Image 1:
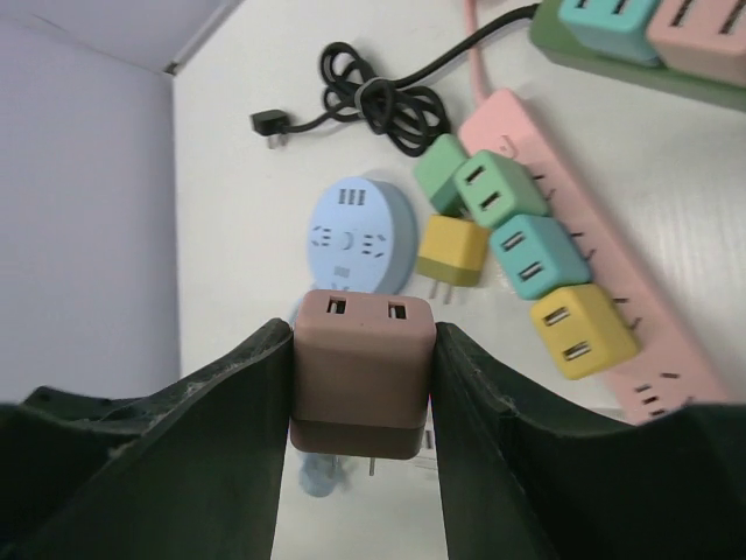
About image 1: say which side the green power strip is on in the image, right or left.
Right
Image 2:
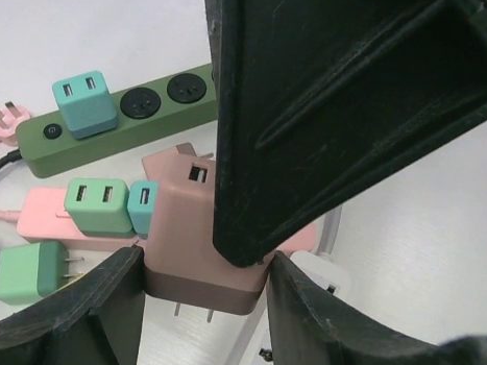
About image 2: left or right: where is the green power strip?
Left
